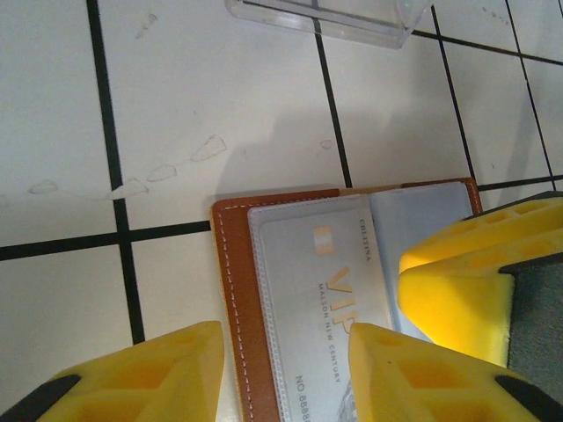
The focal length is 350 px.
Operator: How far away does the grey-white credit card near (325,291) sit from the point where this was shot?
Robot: 14.1 centimetres
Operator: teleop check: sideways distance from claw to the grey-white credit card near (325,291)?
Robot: right by 1.7 centimetres
